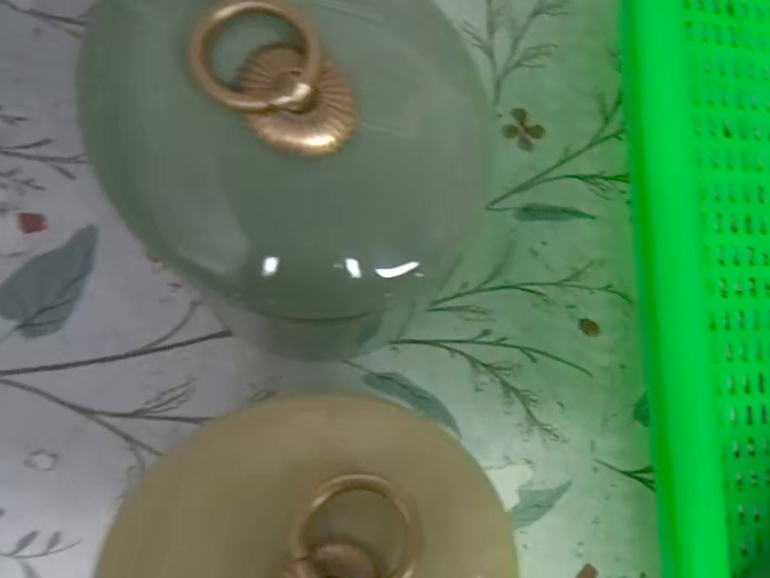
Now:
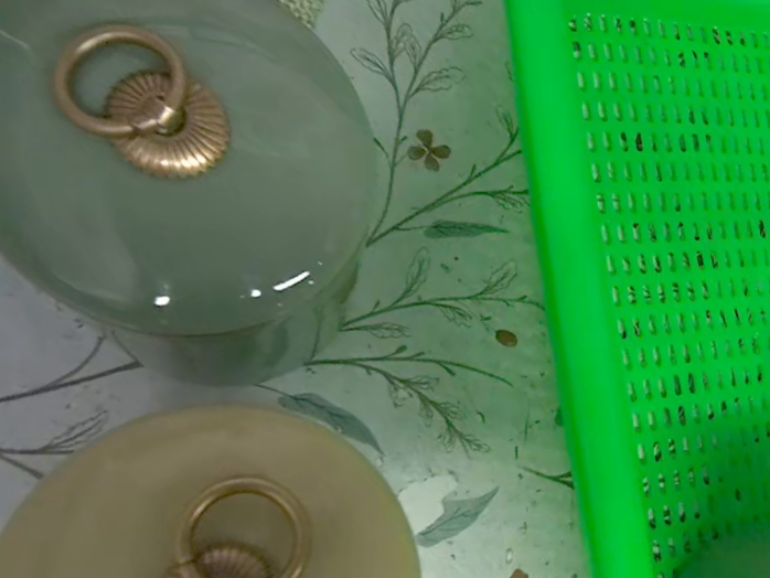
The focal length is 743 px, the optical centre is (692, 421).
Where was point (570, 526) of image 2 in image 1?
[642, 524]
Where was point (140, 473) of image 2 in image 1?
[254, 460]
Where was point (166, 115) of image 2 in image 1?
[299, 92]
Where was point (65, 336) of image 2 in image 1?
[160, 300]
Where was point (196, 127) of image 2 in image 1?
[327, 106]
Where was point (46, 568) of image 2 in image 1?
[160, 552]
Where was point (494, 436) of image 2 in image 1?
[572, 427]
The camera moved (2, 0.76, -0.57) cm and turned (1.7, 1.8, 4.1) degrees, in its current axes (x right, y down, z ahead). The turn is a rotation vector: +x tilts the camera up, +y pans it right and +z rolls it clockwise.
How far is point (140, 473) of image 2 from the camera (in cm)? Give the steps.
Same point in image 1: (254, 460)
Lens distortion: small
With the camera's turn undone = (254, 460) rotated by (-1.7, -1.8, -4.1) degrees = (226, 516)
Parallax in x = 226 − 140 = 86 px
Pixels from centre = 226 − 692 = -466 px
Depth = (focal length × move right − pixels from centre × move ahead) ÷ parallax = (743 × 2 − (-466) × (-0.57)) ÷ 86 = (1486 − 265.62) ÷ 86 = 1220.38 ÷ 86 = 14.2 cm
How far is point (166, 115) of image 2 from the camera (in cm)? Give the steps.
Same point in image 1: (299, 92)
Lens distortion: small, but non-square pixels can throw off triangulation
Depth ≈ 14.6 cm
